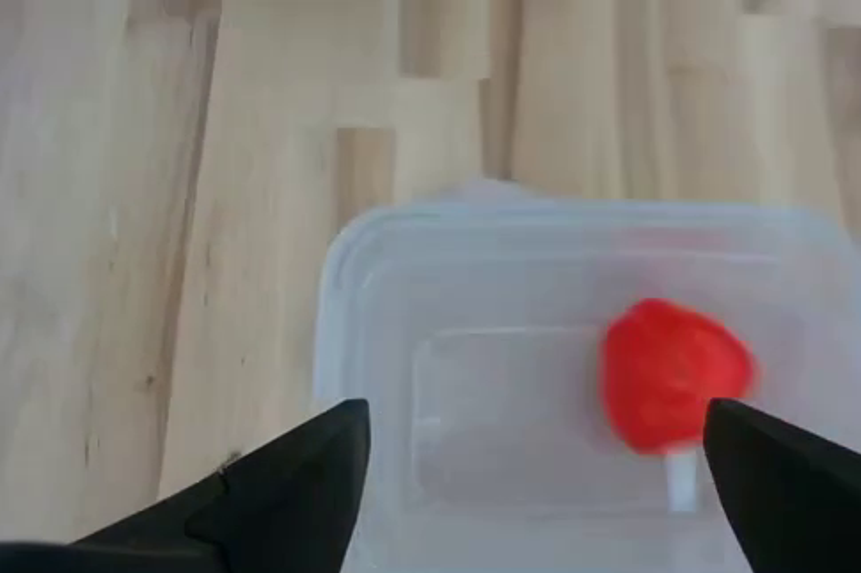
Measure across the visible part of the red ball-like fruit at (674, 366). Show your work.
Actual span ~ 5.8 cm
Edges: (634, 449), (701, 314)
Span in pixels = sqrt((701 - 634)**2 + (449 - 314)**2) = 151 px
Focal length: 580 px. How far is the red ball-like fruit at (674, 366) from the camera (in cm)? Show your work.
Distance = focal length * actual span / span in pixels = 580 * 5.8 / 151 = 22.3 cm
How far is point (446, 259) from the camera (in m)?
0.26
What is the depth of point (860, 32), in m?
0.31
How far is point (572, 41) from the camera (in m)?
0.30
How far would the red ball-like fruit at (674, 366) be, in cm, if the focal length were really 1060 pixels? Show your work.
Distance = focal length * actual span / span in pixels = 1060 * 5.8 / 151 = 40.7 cm
